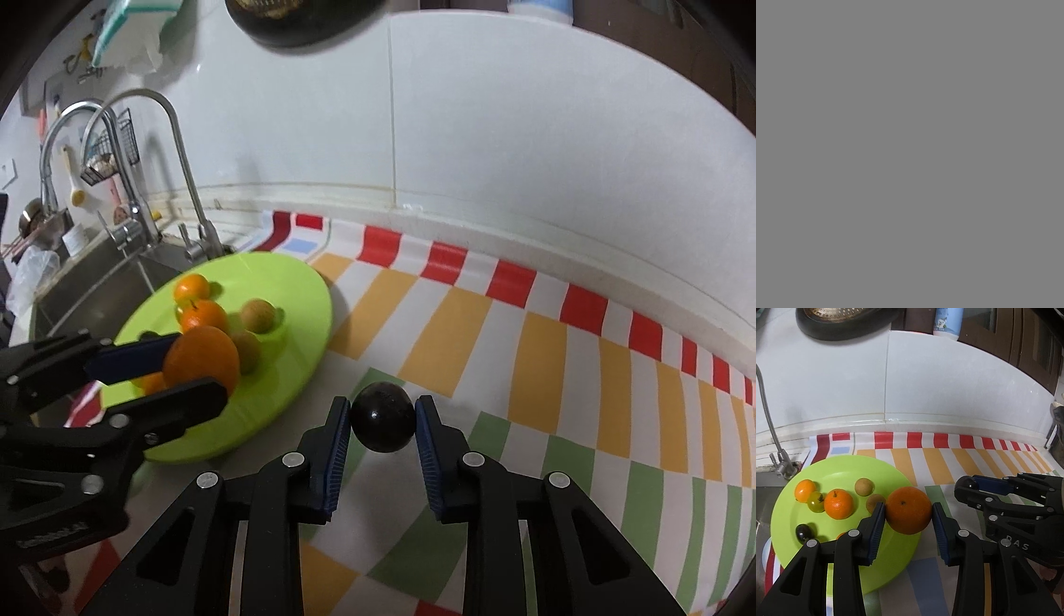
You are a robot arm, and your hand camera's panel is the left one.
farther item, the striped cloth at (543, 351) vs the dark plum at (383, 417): the striped cloth
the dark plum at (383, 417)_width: 1.0 in
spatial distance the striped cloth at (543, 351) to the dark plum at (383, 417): 6.0 in
